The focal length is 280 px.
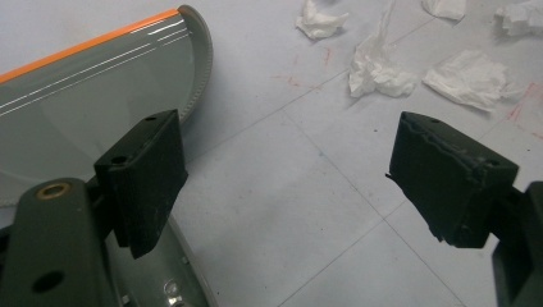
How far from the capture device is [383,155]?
166mm

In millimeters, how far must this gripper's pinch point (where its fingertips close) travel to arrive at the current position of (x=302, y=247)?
63

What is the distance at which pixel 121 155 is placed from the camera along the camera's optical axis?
0.239ft

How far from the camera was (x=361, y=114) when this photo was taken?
181 millimetres

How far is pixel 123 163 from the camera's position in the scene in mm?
70

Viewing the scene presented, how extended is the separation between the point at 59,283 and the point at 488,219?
9.7cm

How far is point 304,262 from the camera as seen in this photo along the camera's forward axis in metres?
0.138

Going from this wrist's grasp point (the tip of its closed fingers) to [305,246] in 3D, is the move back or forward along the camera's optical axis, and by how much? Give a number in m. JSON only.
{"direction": "forward", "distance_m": 0.034}

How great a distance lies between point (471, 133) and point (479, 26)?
0.109 meters

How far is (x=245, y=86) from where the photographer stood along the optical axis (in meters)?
0.196

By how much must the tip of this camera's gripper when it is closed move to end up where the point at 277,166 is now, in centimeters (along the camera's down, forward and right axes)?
(1.2, 5.7, -0.1)

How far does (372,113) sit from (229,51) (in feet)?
0.378

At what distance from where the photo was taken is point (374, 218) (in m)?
0.148

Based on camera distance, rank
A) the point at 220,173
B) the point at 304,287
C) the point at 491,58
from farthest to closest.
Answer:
the point at 491,58 > the point at 220,173 > the point at 304,287

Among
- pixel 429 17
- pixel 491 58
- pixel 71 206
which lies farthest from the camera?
pixel 429 17

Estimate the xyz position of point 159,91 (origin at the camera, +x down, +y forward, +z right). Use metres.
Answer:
(-0.044, 0.194, -0.078)

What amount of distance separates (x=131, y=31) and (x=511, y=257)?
257 mm

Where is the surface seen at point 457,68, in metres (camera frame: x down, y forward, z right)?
(-0.060, 0.193, 0.130)

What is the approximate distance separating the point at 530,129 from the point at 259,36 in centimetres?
19.5

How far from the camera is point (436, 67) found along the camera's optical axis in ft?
0.653

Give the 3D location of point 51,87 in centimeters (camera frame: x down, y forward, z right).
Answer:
(-4.7, 19.5, -15.6)

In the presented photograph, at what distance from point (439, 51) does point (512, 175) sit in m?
0.174

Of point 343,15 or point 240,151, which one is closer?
point 240,151

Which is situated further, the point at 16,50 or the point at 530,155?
the point at 16,50

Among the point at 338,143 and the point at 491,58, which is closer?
the point at 338,143

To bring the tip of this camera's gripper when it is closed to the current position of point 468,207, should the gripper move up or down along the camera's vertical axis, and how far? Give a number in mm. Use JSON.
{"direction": "down", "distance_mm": 19}

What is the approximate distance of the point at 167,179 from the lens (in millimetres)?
89
